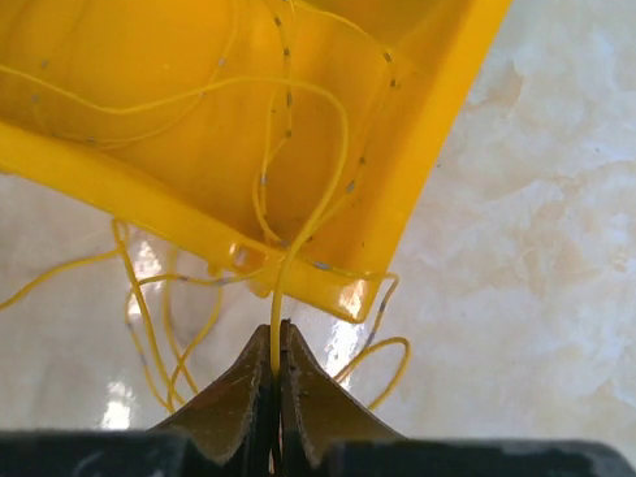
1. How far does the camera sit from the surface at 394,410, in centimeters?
21.9cm
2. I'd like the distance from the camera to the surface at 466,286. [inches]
9.0in
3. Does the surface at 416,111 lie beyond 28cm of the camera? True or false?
False
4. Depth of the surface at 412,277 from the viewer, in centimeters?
22.2cm
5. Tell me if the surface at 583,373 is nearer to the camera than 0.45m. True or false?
True
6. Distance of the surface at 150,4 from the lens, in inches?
7.8in
